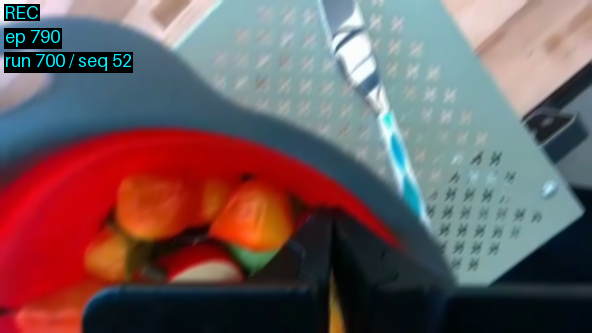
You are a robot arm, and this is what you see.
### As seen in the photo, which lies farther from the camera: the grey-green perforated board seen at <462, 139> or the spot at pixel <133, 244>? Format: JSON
{"result": "grey-green perforated board seen at <462, 139>"}

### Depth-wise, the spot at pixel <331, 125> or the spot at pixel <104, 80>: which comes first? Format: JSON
{"result": "spot at pixel <104, 80>"}

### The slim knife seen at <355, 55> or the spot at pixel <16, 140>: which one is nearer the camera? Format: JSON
{"result": "spot at pixel <16, 140>"}

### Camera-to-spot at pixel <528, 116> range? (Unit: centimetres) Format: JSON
{"result_cm": 32.1}

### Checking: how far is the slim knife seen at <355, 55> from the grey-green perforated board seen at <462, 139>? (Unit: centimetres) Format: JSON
{"result_cm": 7.9}

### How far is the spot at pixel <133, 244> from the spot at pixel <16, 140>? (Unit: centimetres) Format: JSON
{"result_cm": 7.0}

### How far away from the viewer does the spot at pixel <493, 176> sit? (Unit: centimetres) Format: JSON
{"result_cm": 17.8}

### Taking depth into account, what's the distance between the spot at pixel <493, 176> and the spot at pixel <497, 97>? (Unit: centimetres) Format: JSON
{"result_cm": 4.6}

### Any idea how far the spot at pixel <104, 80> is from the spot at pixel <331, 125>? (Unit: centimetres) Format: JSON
{"result_cm": 11.2}

